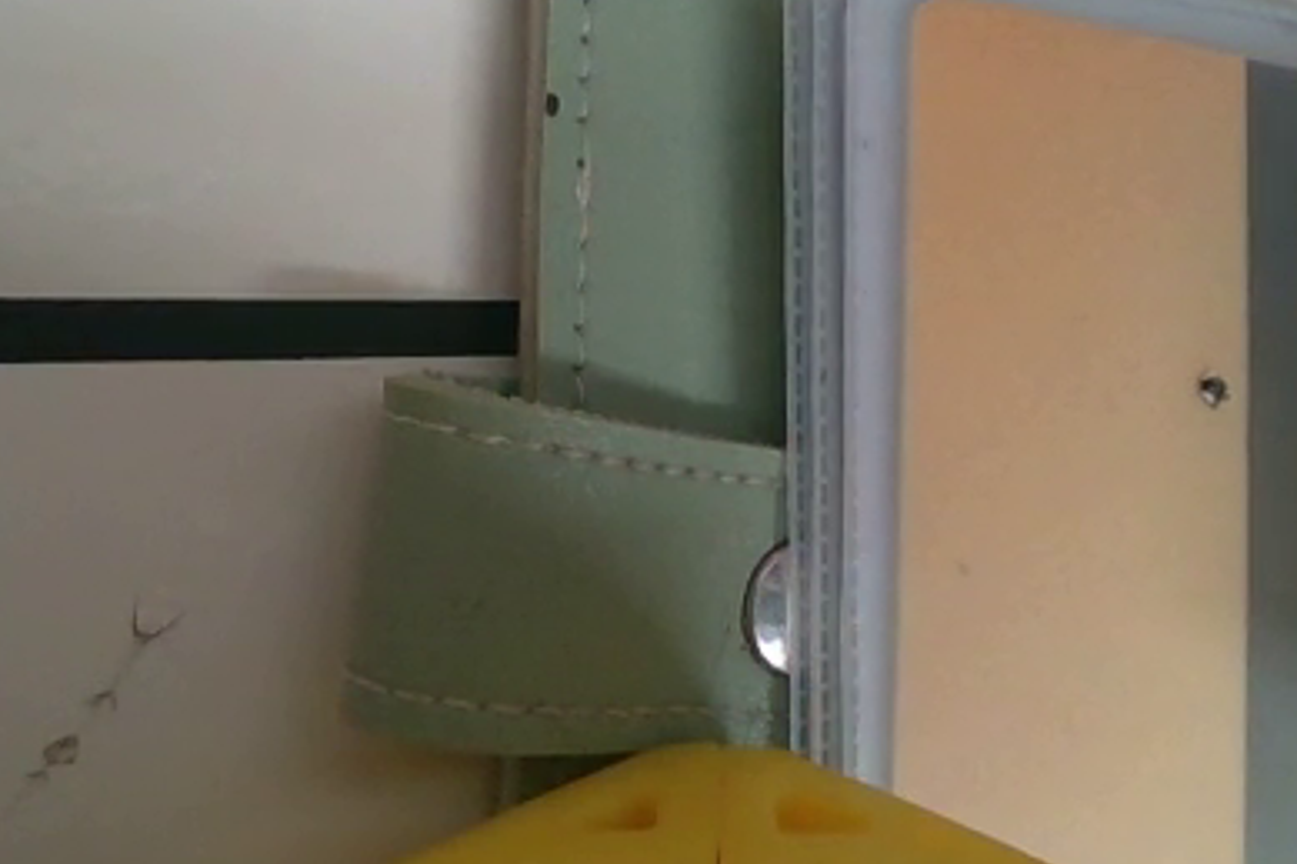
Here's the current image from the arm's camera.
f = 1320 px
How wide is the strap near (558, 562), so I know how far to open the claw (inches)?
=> 1.0 in
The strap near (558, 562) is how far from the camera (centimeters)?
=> 8.4 cm
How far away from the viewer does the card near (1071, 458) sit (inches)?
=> 4.0 in
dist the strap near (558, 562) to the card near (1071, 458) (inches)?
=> 1.7 in
